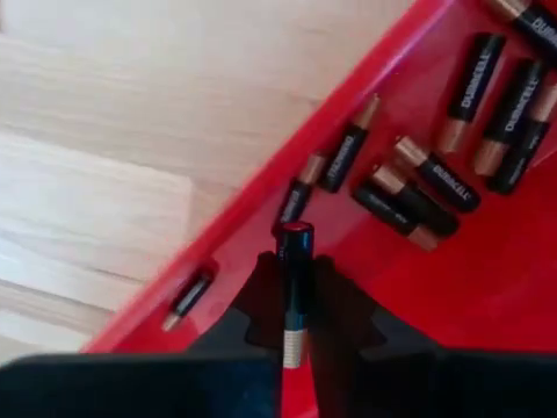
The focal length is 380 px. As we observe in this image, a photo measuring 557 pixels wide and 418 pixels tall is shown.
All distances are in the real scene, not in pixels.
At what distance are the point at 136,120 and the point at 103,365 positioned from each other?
0.15 meters

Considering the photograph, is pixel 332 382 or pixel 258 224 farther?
pixel 258 224

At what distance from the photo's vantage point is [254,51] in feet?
0.50

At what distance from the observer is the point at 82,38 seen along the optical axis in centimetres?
15.7

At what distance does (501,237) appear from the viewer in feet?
0.55

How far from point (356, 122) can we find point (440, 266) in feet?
0.26

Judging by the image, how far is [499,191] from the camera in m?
0.16

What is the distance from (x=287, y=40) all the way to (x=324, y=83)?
2.2cm

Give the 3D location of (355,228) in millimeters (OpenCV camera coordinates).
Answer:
(35, 9, 173)

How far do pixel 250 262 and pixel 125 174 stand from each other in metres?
0.07

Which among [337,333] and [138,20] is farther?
[138,20]

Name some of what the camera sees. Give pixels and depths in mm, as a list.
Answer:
- dark battery (295, 273): 95 mm

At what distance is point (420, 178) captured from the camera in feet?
0.52

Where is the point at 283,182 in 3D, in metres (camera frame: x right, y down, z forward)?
(0.002, -0.011, 0.164)

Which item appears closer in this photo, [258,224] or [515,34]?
[515,34]

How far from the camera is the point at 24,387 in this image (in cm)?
3.4

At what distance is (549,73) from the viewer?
140 millimetres

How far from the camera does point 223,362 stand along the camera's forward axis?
3.4cm
